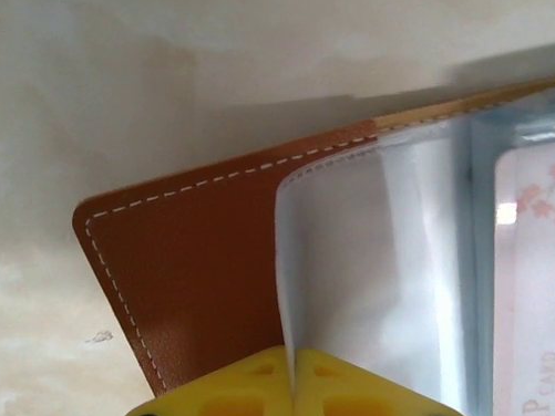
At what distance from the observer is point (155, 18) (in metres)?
0.079

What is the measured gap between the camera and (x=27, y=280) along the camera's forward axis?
106 millimetres

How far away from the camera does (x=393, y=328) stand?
0.330 ft

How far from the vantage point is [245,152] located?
90 mm

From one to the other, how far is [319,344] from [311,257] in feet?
0.073

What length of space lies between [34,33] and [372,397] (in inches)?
3.43

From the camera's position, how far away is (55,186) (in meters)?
0.094

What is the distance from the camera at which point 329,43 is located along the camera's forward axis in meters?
0.080

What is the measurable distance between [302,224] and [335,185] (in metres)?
0.011

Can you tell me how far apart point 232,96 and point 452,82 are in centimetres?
4.3

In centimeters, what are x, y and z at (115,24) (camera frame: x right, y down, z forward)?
(-2.9, -3.3, 7.9)

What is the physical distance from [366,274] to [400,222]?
14 mm

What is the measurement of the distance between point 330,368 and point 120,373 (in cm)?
6.9

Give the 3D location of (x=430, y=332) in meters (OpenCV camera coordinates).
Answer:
(0.036, 0.029, 0.101)

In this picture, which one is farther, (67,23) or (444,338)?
(444,338)

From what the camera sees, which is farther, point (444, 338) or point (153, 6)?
point (444, 338)

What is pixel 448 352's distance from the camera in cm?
10.3

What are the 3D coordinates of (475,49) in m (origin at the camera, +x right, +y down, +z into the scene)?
(0.037, -0.030, 0.081)

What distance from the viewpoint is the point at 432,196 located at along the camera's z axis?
0.088 meters

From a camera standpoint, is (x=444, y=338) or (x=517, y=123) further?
(x=444, y=338)

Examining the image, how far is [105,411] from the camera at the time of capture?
12.8cm
